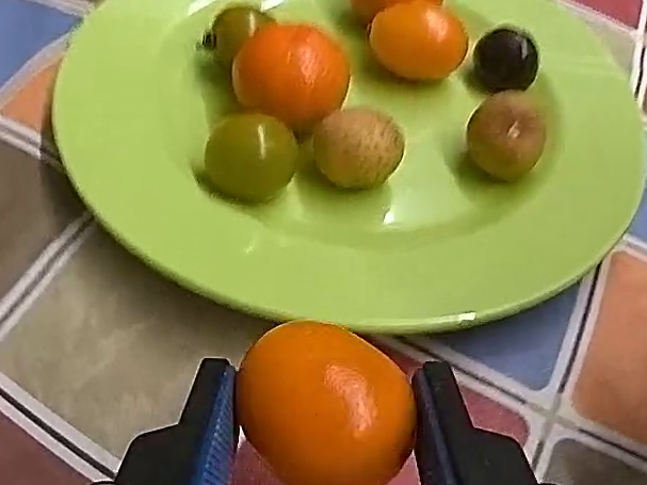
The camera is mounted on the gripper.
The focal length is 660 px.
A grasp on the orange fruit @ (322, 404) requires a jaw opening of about thirty-four millimetres.
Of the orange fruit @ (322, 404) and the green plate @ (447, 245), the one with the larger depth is the green plate.
